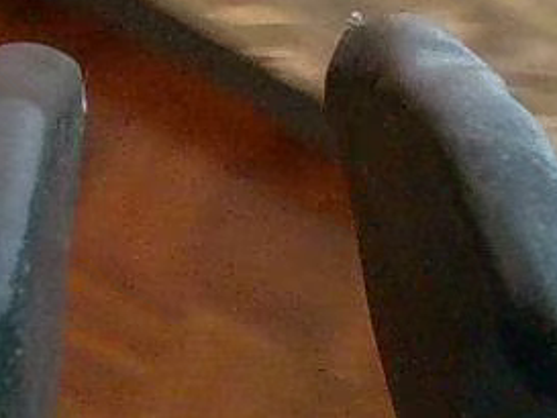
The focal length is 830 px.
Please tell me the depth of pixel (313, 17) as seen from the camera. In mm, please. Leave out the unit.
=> 428
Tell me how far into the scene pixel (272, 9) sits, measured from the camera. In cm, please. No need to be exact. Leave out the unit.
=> 43
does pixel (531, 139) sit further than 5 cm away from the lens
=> yes
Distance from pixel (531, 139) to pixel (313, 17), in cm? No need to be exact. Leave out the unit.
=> 37
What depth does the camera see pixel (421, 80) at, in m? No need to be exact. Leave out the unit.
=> 0.08
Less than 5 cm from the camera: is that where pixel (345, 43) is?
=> no
